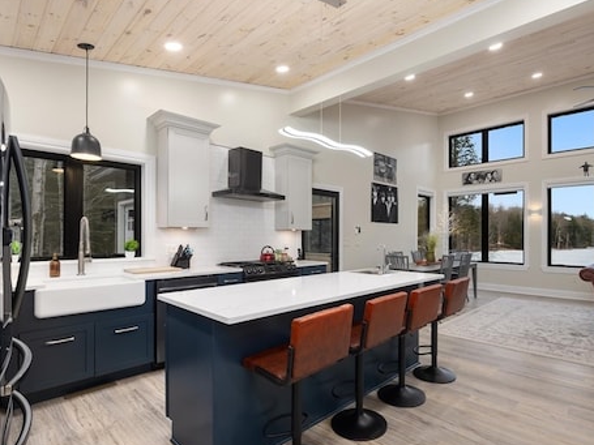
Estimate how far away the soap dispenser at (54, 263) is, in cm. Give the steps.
Edge pixels: (54, 253), (54, 277)
Physical span: about 23.6 cm
Span in the image = 277 - 253 = 24 px
Focal length: about 370 px
Depth = focal length * physical span / span in the image = 370 * 23.6 / 24 = 363.8 cm
